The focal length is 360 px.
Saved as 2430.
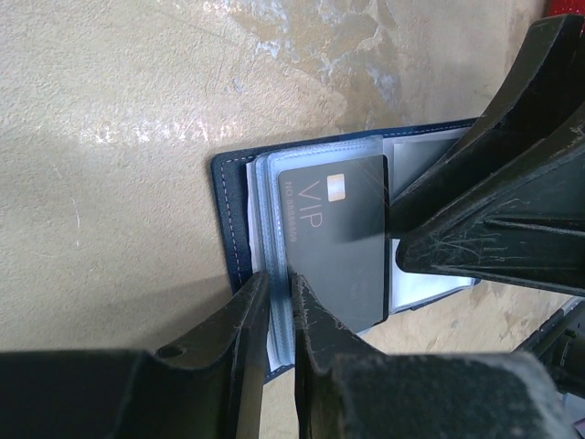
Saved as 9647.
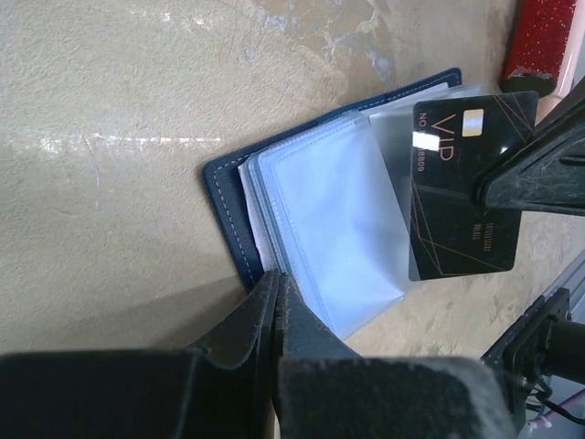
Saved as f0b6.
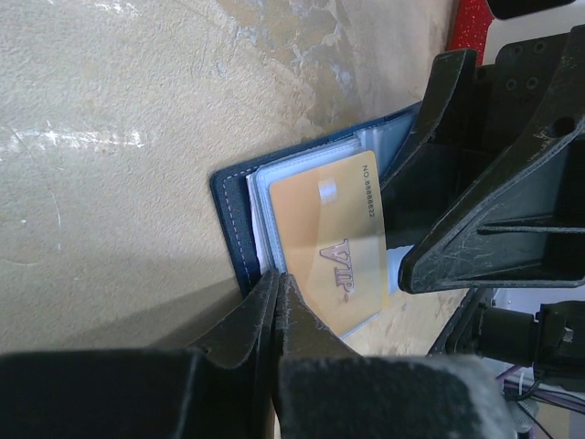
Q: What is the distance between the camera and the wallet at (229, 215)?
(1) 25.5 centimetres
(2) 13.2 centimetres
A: (2) 13.2 centimetres
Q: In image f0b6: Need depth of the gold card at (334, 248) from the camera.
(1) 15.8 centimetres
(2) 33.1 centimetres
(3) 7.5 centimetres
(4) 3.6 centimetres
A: (1) 15.8 centimetres
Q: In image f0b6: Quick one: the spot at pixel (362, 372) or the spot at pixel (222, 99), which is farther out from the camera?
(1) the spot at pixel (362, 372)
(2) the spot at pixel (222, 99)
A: (2) the spot at pixel (222, 99)
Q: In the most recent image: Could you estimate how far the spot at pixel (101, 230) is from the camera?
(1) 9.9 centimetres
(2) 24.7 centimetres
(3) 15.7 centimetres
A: (1) 9.9 centimetres
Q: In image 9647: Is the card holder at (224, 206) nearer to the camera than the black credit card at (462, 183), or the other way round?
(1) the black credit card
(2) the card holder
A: (2) the card holder
